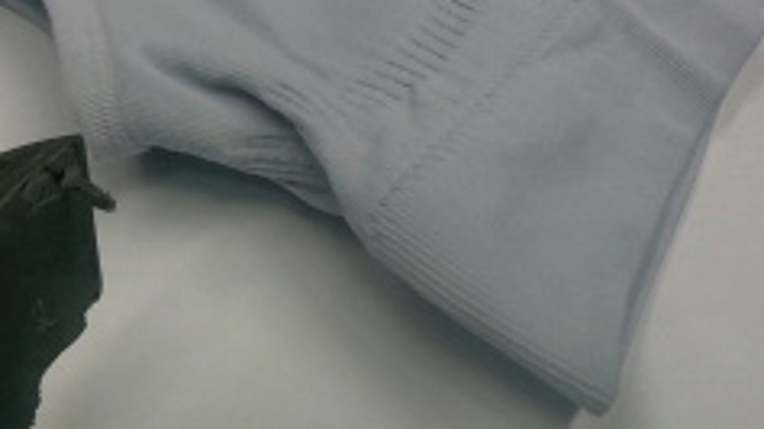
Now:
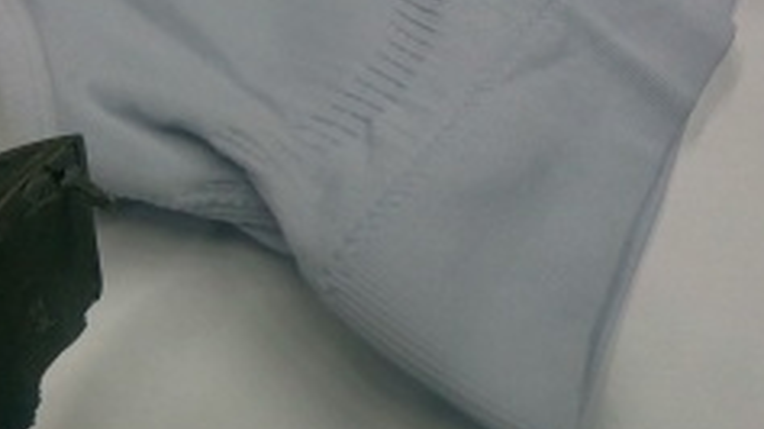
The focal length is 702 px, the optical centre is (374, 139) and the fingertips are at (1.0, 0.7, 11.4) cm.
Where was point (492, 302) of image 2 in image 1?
[532, 256]
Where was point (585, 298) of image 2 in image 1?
[622, 261]
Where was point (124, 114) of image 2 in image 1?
[176, 72]
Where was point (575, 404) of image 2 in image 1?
[615, 353]
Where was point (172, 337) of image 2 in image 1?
[218, 290]
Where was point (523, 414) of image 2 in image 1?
[565, 355]
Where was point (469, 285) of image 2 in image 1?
[510, 238]
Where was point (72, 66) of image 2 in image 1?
[128, 27]
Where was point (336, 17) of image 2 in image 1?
out of view
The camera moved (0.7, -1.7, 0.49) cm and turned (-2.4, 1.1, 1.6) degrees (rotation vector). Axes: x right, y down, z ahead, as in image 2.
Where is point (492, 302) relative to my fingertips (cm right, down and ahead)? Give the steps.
Same point in image 1: (532, 256)
Lens distortion: small
Without the rotation = (532, 256) rotated by (2.4, -1.1, -1.6) degrees = (520, 221)
Disparity in y = 221 − 302 = -81 px
Pixels from centre = 221 − 139 = 82 px
Depth = (focal length × move down − pixels from centre × move ahead) ÷ disparity = (702 × (-1.7) − 82 × 0.49) ÷ (-81) = (-1193.4 − 40.18) ÷ (-81) = -1233.58 ÷ (-81) = 15.2 cm
Right of the camera = (x − centre x) × depth ÷ focal length = (492 − 374) × 15.2 ÷ 702 = 2.6 cm
Down from the camera = (y − centre y) × depth ÷ focal length = (302 − 139) × 15.2 ÷ 702 = 3.5 cm
Offset = (right, down, depth) − fingertips = (2.6, 3.5, 15.2) − (1.0, 0.7, 11.4) = (1.6, 2.8, 3.8) cm
Would the fingertips close on that exact spot? no
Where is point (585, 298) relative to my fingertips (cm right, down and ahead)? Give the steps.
Same point in image 1: (622, 261)
Lens distortion: small
Without the rotation = (622, 261) rotated by (2.4, -1.1, -1.6) degrees = (608, 224)
Disparity in y = 224 − 298 = -74 px
Pixels from centre = 224 − 139 = 85 px
Depth = (focal length × move down − pixels from centre × move ahead) ÷ disparity = (702 × (-1.7) − 85 × 0.49) ÷ (-74) = (-1193.4 − 41.65) ÷ (-74) = -1235.05 ÷ (-74) = 16.7 cm
Right of the camera = (x − centre x) × depth ÷ focal length = (585 − 374) × 16.7 ÷ 702 = 5.0 cm
Down from the camera = (y − centre y) × depth ÷ focal length = (298 − 139) × 16.7 ÷ 702 = 3.8 cm
Offset = (right, down, depth) − fingertips = (5.0, 3.8, 16.7) − (1.0, 0.7, 11.4) = (4.0, 3.1, 5.3) cm
Would the fingertips close on that exact spot? no
